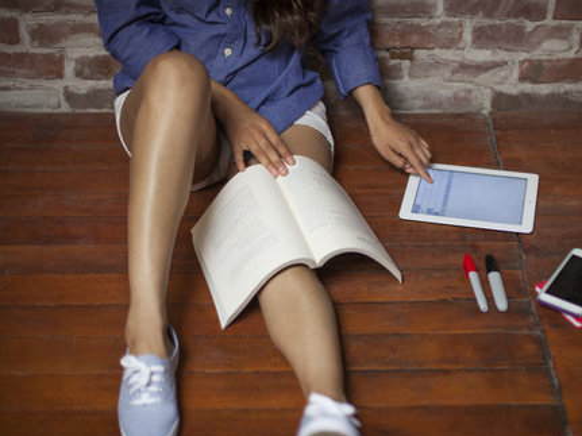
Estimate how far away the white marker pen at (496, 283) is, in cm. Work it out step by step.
Opposite edges: (488, 254), (503, 312)
Real size across the view ≈ 11.7 cm
Size in pixels = √((503 - 488)² + (312 - 254)²) = 60 px
Focal length ≈ 610 px
Depth = focal length × real size / size in pixels = 610 × 11.7 / 60 = 119.0 cm
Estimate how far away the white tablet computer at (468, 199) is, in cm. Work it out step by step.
Opposite edges: (404, 190), (536, 204)
Real size across the view ≈ 30.6 cm
Size in pixels = √((536 - 404)² + (204 - 190)²) = 133 px
Depth = focal length × real size / size in pixels = 610 × 30.6 / 133 = 140.3 cm
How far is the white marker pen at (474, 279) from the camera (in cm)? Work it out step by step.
Opposite edges: (465, 254), (485, 312)
Real size across the view ≈ 12.1 cm
Size in pixels = √((485 - 465)² + (312 - 254)²) = 61 px
Depth = focal length × real size / size in pixels = 610 × 12.1 / 61 = 121.0 cm
